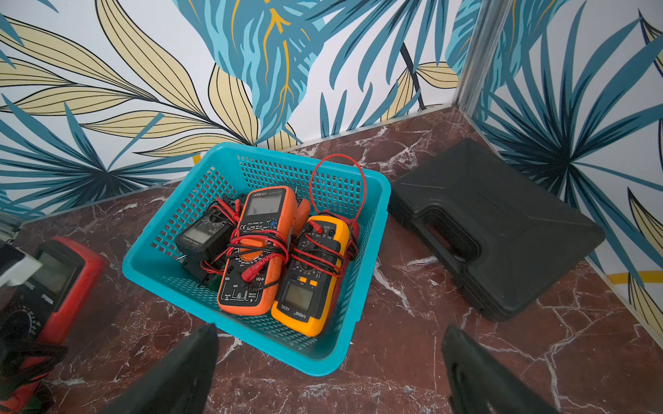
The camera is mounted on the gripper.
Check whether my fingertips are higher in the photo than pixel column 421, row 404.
Yes.

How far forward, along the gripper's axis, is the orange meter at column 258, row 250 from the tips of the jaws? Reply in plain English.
Depth-wise, along the approach, the orange meter at column 258, row 250 lies in front of the fingers by 191 millimetres.

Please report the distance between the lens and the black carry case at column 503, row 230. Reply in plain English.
The camera sees the black carry case at column 503, row 230 at a depth of 328 millimetres.

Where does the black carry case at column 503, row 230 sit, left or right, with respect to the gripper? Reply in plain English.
To reach the black carry case at column 503, row 230, the hand has to go right.

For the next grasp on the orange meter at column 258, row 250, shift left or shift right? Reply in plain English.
To center on the orange meter at column 258, row 250, the arm must translate left.

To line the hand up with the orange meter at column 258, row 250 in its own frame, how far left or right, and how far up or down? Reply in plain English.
The alignment correction needed for the orange meter at column 258, row 250 in the tool frame is 93 millimetres left and 105 millimetres down.

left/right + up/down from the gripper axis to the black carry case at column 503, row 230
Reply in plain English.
To center the black carry case at column 503, row 230 on the tool axis, the gripper moves 249 millimetres right and 90 millimetres down.

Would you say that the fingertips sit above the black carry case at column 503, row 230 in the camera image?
No.

